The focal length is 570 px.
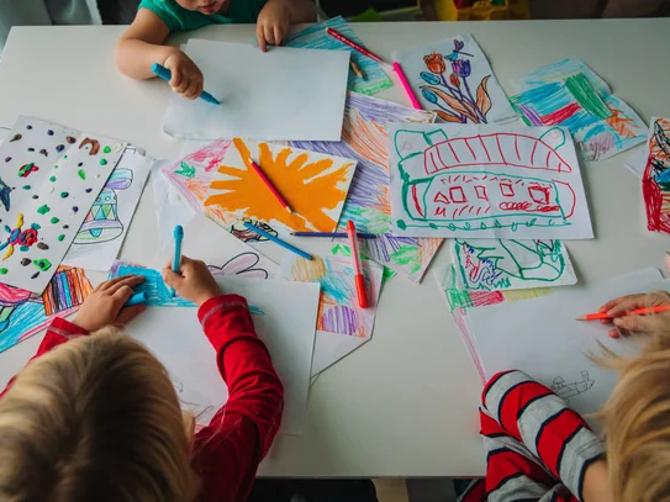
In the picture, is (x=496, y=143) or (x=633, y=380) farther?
(x=496, y=143)

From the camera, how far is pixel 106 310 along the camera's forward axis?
2.47ft

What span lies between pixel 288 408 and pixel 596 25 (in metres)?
0.89

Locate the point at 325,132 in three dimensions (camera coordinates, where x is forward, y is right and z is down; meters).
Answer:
(0.93, -0.02, -0.19)

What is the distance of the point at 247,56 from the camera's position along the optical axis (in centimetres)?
102

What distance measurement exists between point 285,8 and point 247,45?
100mm

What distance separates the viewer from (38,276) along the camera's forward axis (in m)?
0.80

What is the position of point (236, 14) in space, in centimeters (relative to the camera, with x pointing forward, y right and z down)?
(115, -20, -48)

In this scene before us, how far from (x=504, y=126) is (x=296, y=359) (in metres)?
0.52

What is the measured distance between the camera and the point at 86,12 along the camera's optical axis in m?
1.56

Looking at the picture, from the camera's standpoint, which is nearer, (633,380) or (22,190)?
(633,380)

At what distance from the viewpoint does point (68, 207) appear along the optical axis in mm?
865

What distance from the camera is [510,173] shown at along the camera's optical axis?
90cm

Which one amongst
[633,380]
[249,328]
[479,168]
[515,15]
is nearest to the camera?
[633,380]

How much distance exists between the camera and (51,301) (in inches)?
31.1

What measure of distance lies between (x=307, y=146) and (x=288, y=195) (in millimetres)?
104

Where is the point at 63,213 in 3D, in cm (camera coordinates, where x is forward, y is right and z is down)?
(86, -41, -6)

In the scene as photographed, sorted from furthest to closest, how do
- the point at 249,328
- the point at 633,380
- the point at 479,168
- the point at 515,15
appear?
the point at 515,15 > the point at 479,168 > the point at 249,328 > the point at 633,380

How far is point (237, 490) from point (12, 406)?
0.26m

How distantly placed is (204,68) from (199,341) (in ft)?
1.65

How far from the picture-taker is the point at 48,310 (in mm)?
783

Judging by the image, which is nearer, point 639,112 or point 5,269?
point 5,269

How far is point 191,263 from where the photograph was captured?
786 millimetres
